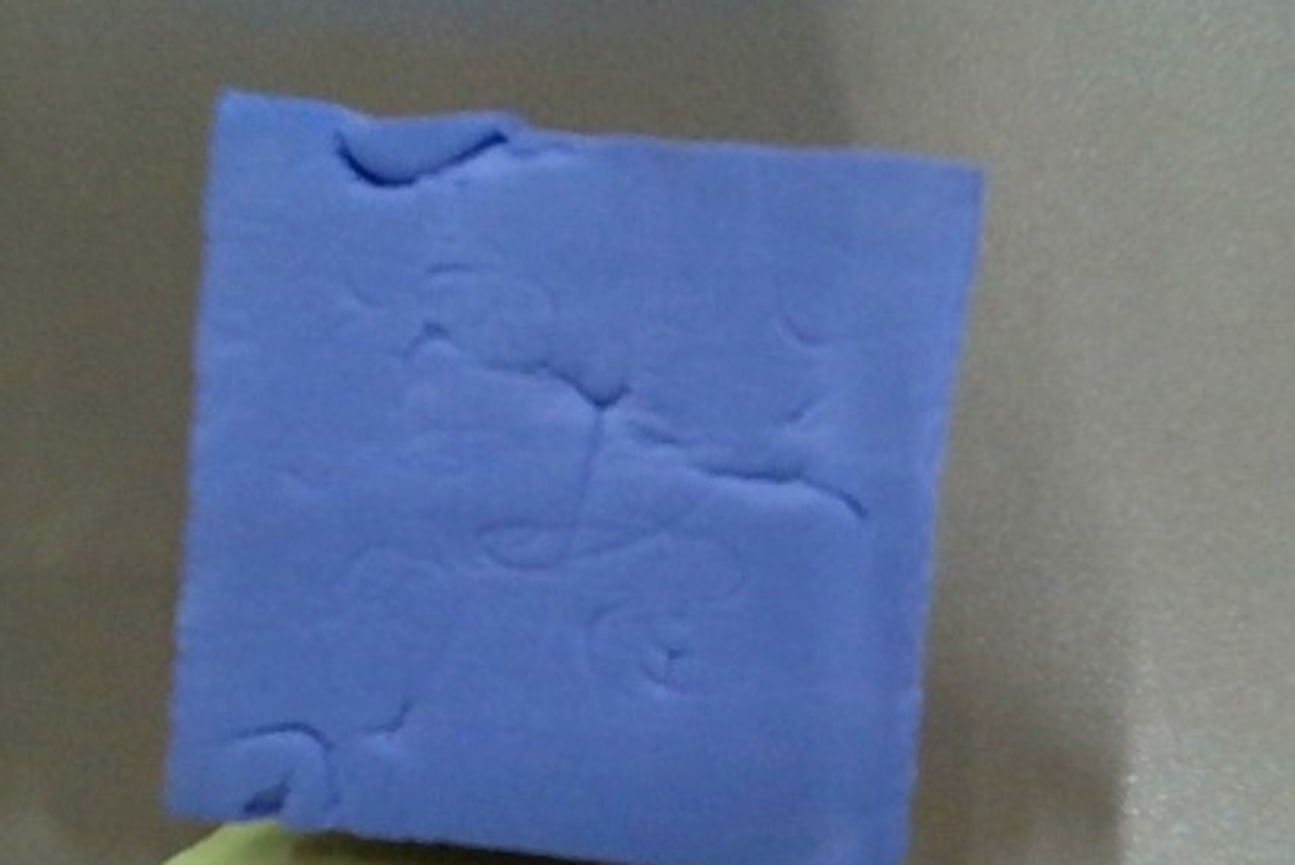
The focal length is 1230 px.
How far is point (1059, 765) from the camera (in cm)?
15.2
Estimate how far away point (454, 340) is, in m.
0.096
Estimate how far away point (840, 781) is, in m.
0.095
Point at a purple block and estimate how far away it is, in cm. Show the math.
Pixel: (568, 435)
Opposite edges: (194, 454), (928, 536)
Apparent size = √((928 - 194)² + (536 - 454)²) = 739 px
Physical size ≈ 5.8 cm
Distance = focal length · physical size / apparent size = 1230 · 5.8 / 739 = 9.7 cm
